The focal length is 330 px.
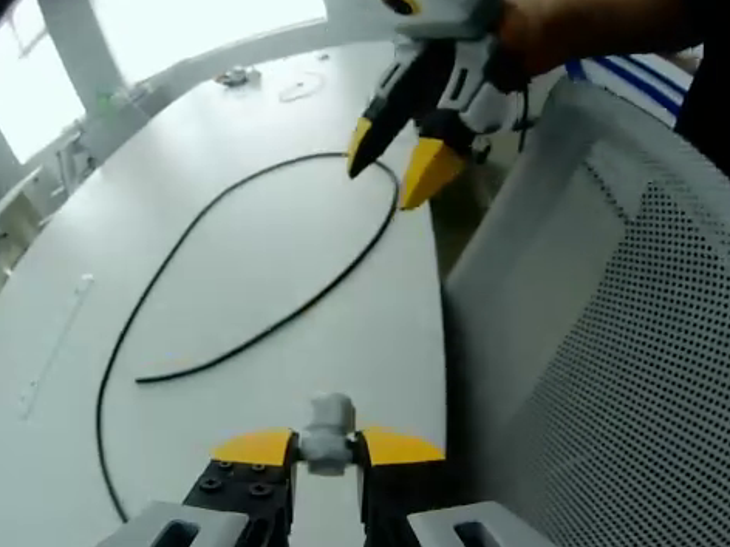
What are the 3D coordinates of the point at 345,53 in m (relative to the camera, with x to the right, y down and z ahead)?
(-0.056, -0.995, 1.238)

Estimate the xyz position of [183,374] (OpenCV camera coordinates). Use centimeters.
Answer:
(-18.7, 10.6, 29.2)

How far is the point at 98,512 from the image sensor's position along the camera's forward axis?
0.589 ft

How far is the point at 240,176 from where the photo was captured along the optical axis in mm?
554

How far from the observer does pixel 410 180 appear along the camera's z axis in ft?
0.661

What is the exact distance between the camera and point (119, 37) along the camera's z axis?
153.2cm

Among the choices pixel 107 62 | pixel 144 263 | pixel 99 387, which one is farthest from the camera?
pixel 107 62

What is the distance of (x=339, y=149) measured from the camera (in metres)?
0.562

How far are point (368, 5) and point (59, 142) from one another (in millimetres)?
2863

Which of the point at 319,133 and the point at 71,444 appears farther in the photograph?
the point at 319,133

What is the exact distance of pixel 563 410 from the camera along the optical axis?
0.168 metres

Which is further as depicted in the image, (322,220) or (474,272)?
(322,220)

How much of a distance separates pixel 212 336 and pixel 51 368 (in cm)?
31.4

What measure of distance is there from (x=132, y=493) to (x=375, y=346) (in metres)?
0.287

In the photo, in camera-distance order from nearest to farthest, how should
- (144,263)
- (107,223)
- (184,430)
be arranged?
(184,430) → (144,263) → (107,223)

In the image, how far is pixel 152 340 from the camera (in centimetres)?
32.9

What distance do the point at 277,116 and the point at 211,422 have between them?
737 millimetres

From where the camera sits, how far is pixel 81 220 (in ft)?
2.048

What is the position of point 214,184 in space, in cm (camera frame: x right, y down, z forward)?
(-28.1, -17.2, 55.8)

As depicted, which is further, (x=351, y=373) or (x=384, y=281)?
(x=384, y=281)

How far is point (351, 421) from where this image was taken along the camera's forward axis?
0.120m

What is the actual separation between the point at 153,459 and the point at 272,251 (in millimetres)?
285

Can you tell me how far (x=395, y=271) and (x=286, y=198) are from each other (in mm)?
225
